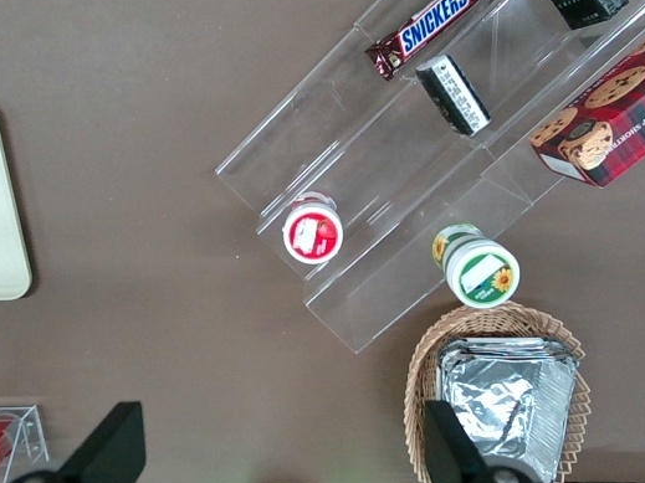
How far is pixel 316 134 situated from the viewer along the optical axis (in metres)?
0.574

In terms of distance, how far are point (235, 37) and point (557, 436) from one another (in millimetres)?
610

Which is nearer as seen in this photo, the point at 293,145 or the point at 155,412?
the point at 293,145

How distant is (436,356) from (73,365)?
1.580 ft

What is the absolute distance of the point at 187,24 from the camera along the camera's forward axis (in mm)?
541

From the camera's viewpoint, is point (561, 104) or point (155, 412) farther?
point (155, 412)

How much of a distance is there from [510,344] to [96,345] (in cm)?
52.9

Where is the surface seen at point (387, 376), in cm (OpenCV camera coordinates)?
(8.7, 18.4, 67.1)

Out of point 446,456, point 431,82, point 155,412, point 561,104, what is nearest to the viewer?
point 446,456

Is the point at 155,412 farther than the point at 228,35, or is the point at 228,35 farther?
the point at 155,412

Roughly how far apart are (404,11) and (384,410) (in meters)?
0.506

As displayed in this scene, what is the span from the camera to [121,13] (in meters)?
0.537

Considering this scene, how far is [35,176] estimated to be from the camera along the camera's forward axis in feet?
1.933

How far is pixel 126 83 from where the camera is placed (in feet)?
1.832

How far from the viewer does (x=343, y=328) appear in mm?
539

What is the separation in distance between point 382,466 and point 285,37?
23.10 inches

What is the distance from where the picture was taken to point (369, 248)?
1.843 ft

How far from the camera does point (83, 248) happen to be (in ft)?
2.022

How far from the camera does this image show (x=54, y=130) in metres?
0.573

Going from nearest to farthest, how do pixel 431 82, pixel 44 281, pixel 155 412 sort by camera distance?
pixel 431 82 < pixel 44 281 < pixel 155 412

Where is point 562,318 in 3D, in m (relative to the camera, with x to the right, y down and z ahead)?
(0.311, 0.100, 0.646)

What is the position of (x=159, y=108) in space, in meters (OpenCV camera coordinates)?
(-0.188, -0.154, 0.566)

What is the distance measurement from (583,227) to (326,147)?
0.331m
